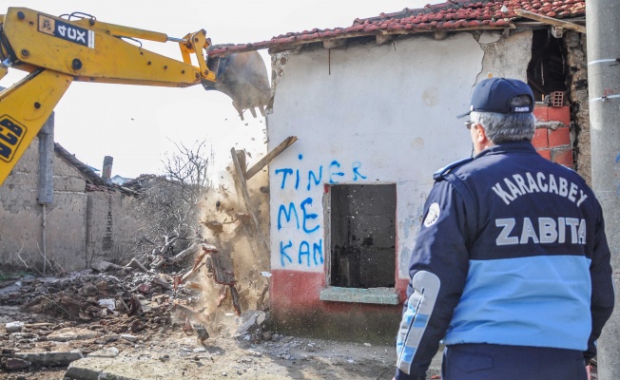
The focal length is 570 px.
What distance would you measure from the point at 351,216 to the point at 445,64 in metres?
4.00

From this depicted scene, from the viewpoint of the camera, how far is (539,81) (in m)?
9.44

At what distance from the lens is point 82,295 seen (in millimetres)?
11094

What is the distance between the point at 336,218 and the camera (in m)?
9.75

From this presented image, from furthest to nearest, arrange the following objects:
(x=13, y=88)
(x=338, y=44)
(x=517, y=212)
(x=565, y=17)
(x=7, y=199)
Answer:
(x=7, y=199) → (x=338, y=44) → (x=565, y=17) → (x=13, y=88) → (x=517, y=212)

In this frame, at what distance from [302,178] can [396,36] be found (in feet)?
7.78

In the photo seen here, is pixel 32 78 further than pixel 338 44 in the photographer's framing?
No

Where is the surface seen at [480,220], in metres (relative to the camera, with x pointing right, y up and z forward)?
(0.68, -0.12, 2.29)

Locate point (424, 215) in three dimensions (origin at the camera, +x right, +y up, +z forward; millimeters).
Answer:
(490, -108, 2443)

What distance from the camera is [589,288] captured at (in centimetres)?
241

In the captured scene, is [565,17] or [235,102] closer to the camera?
[565,17]

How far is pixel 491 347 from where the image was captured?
2.22 metres

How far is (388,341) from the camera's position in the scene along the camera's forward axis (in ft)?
25.7

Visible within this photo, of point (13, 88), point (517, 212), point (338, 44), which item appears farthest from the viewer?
point (338, 44)

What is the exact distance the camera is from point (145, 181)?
79.1ft

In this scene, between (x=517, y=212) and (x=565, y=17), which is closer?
(x=517, y=212)

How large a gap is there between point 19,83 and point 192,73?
221 centimetres

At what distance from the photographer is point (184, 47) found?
24.5 feet

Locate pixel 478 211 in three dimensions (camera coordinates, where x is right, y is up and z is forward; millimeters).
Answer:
(676, -86, 2289)

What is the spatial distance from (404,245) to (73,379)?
4400 millimetres

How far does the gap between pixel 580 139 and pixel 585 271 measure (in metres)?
5.16

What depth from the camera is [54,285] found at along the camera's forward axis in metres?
12.6

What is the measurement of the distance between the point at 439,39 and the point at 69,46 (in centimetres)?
458
